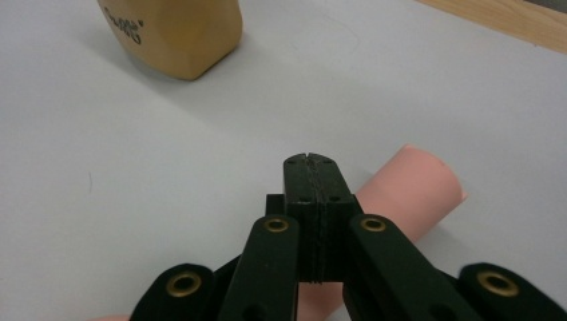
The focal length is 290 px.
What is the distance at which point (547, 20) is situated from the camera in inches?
9.55

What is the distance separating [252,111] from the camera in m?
0.165

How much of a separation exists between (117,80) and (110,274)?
0.387ft

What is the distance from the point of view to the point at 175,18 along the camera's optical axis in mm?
144

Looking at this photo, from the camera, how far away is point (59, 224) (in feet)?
0.428

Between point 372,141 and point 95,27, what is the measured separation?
0.686ft

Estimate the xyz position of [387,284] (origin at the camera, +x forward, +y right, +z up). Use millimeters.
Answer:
(46, 16, -20)

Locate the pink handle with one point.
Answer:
[407,191]

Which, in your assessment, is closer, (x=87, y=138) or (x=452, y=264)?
(x=452, y=264)

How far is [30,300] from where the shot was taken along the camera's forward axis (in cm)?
11.4

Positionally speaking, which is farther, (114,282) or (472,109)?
(472,109)

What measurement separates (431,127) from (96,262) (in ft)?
0.574

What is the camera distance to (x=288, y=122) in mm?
161

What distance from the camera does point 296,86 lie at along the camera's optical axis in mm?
176

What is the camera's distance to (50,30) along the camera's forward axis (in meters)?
0.207

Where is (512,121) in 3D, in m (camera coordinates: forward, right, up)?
(0.161, 0.129, 0.022)

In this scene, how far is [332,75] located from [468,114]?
0.267ft

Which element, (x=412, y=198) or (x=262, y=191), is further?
(x=262, y=191)
